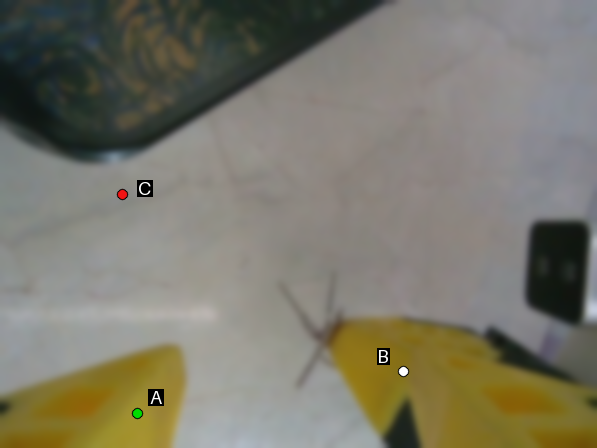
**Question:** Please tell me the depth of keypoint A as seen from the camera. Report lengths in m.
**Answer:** 0.067

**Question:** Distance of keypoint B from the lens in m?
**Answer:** 0.126

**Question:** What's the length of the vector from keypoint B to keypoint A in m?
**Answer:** 0.090

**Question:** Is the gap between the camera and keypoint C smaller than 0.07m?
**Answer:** no

